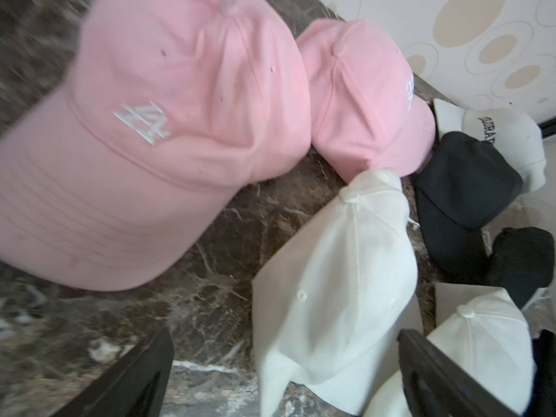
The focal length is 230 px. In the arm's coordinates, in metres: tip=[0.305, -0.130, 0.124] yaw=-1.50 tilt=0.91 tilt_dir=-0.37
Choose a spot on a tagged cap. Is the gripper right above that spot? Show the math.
Tagged cap: at (176, 117)
Going straight down, the gripper lands at: (215, 315)
Gap right in the image: about -0.051 m
Gap up in the image: about 0.131 m
Image right, in the arm's axes = (cos(yaw), sin(yaw)) = (cos(-1.50), sin(-1.50)) = (0.071, -0.997)
Image up, in the arm's axes = (-sin(yaw), cos(yaw)) = (0.997, 0.071)
Move = gap right * image right + gap up * image up = -0.051 * (0.071, -0.997) + 0.131 * (0.997, 0.071) = (0.127, 0.060) m
New position = tip + move = (0.305, -0.130) + (0.127, 0.060) = (0.432, -0.070) m
Distance to move = sqrt(0.127^2 + 0.060^2) = 0.140 m
Lined up (within 0.02 m)? 0.140 >= 0.02, so no
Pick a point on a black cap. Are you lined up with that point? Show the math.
Black cap: at (467, 183)
Going straight down, the gripper lands at: (215, 315)
Gap right in the image: about 0.329 m
Gap up in the image: about 0.154 m
Image right, in the arm's axes = (cos(yaw), sin(yaw)) = (cos(-1.50), sin(-1.50)) = (0.071, -0.997)
Image up, in the arm's axes = (-sin(yaw), cos(yaw)) = (0.997, 0.071)
Move = gap right * image right + gap up * image up = 0.329 * (0.071, -0.997) + 0.154 * (0.997, 0.071) = (0.177, -0.317) m
New position = tip + move = (0.305, -0.130) + (0.177, -0.317) = (0.482, -0.447) m
Distance to move = sqrt(0.177^2 + (-0.317)^2) = 0.363 m
Lined up (within 0.02 m)? 0.363 >= 0.02, so no
